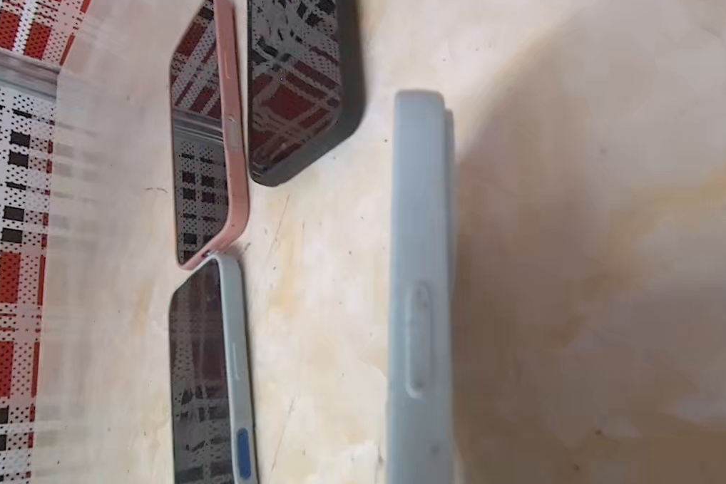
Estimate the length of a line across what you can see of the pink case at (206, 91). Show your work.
True span ≈ 14.9 cm
Edge pixels: (203, 5), (213, 252)
Apparent span = √((213 − 203)² + (252 − 5)²) = 247 px
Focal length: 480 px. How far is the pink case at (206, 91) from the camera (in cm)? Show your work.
Depth = focal length × true span / apparent span = 480 × 14.9 / 247 = 29.0 cm
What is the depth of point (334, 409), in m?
0.188
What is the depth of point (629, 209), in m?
0.117
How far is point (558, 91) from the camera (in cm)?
13.4
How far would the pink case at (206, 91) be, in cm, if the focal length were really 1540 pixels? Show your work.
Depth = focal length × true span / apparent span = 1540 × 14.9 / 247 = 92.9 cm
